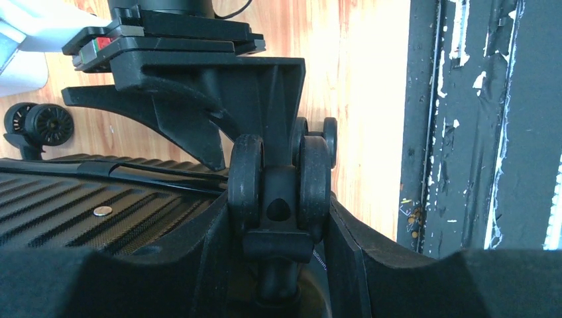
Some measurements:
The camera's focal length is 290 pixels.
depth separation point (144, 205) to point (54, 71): 188 mm.
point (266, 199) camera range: 117 mm.
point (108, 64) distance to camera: 130 mm.
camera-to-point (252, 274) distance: 125 mm.
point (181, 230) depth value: 92 mm.
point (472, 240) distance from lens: 306 mm.
